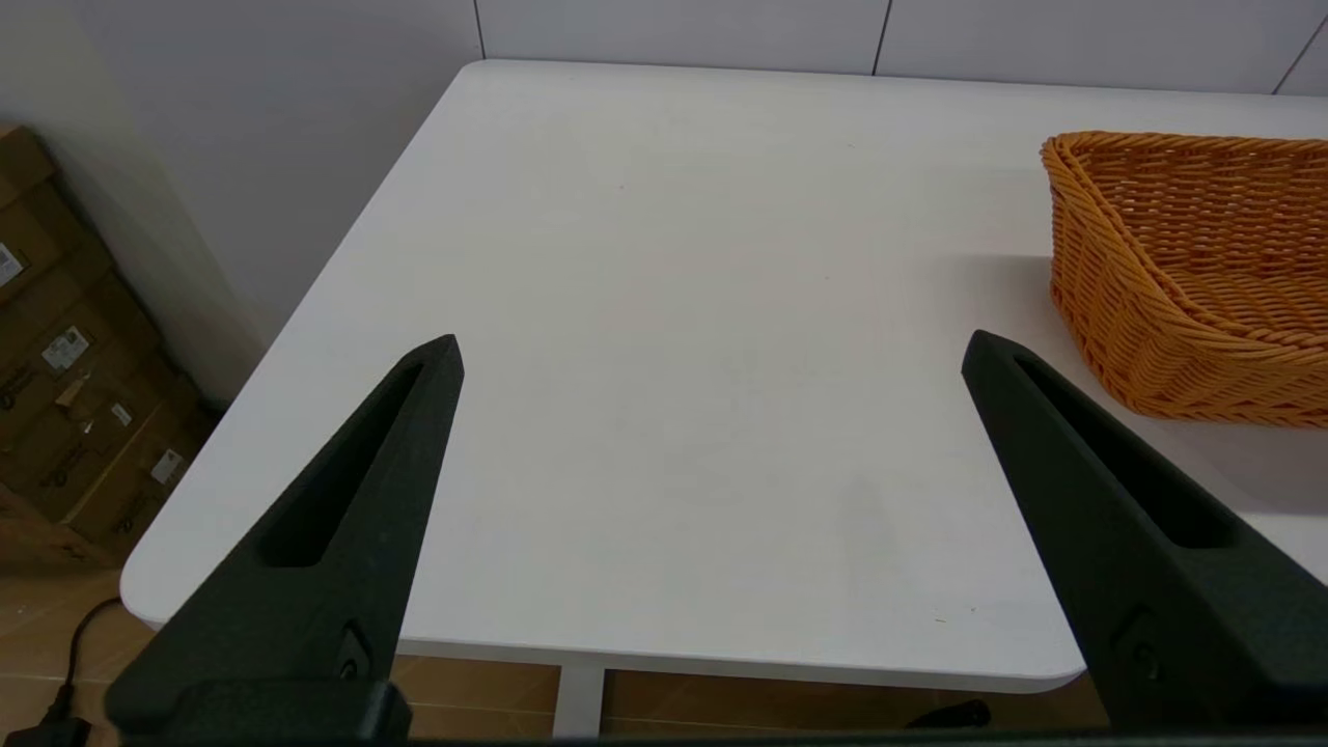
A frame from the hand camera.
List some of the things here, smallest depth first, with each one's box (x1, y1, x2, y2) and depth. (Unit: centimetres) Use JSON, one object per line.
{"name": "brown wicker basket", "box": [1042, 132, 1328, 427], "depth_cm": 45.3}
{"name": "brown cardboard box", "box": [0, 182, 93, 303], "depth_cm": 88.1}
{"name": "brown cardboard box", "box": [0, 240, 111, 368], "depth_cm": 90.3}
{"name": "brown cardboard box", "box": [0, 355, 175, 521], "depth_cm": 95.2}
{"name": "brown cardboard box", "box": [0, 274, 159, 451], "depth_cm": 99.2}
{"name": "brown cardboard box", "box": [0, 519, 113, 572], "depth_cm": 103.4}
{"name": "brown cardboard box", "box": [83, 478, 168, 565], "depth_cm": 107.9}

